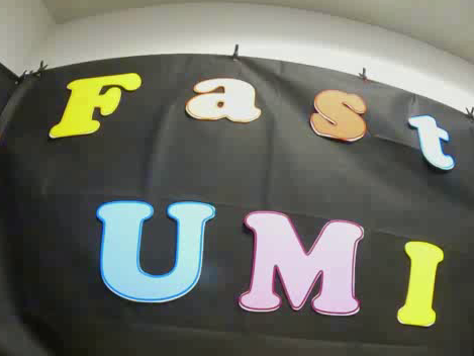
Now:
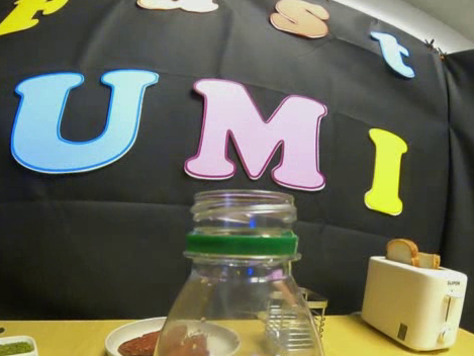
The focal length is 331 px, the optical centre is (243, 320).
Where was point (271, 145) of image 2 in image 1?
[311, 276]
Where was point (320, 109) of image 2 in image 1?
[357, 232]
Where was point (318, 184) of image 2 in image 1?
[353, 309]
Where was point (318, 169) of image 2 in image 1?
[353, 294]
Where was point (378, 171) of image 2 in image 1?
[412, 286]
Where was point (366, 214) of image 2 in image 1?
[399, 329]
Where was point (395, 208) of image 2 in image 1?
[428, 320]
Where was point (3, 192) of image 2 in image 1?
[96, 305]
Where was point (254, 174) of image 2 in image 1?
[296, 305]
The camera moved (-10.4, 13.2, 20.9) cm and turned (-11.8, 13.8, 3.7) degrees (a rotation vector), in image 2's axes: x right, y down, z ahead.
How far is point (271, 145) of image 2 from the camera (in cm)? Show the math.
Same point in image 1: (311, 276)
Lens distortion: too large to triangulate
Depth ≈ 67.0 cm
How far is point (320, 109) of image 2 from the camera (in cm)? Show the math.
Same point in image 1: (357, 232)
Lens distortion: too large to triangulate
Depth ≈ 69.2 cm
